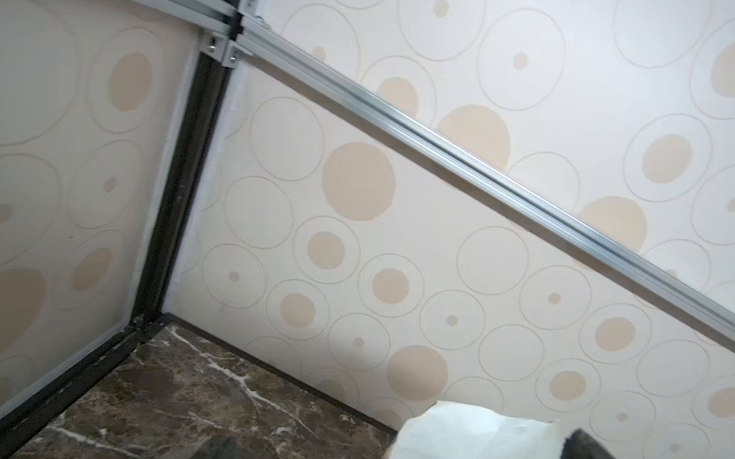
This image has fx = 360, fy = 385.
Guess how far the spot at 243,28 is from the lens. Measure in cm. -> 45.4 cm
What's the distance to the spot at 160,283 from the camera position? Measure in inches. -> 22.8 in
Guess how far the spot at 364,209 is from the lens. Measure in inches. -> 20.7 in
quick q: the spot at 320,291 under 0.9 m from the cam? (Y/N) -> Y
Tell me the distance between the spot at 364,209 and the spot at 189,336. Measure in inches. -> 12.9 in
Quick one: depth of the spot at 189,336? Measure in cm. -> 57.4 cm
